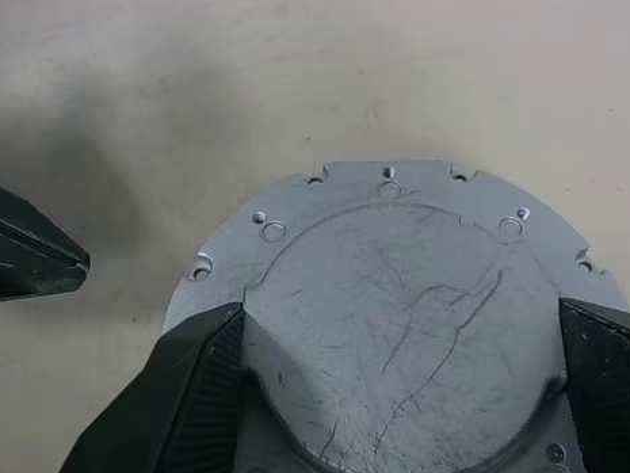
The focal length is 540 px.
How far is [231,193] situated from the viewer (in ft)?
0.535

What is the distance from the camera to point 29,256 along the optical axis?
115 millimetres

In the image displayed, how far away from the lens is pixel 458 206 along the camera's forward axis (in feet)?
0.362

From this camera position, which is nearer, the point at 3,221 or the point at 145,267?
the point at 3,221

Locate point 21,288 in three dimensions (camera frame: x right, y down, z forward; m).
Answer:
(-0.061, 0.011, 0.114)

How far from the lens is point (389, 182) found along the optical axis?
4.54 inches

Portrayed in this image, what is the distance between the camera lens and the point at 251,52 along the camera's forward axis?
19.6 cm

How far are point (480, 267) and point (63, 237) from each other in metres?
0.089

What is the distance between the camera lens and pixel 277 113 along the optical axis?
0.180 meters

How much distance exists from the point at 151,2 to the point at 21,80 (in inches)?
2.23

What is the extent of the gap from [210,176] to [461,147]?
7.9 cm

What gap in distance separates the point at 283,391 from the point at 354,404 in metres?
0.012

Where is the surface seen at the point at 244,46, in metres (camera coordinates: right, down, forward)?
(-0.025, -0.068, 0.198)

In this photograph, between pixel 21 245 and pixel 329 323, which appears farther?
pixel 21 245

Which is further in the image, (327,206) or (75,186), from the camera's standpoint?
(75,186)

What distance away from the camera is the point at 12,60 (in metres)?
0.196

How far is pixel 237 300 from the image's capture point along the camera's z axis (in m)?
0.103

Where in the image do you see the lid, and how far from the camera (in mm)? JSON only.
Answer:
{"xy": [400, 274], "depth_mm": 98}
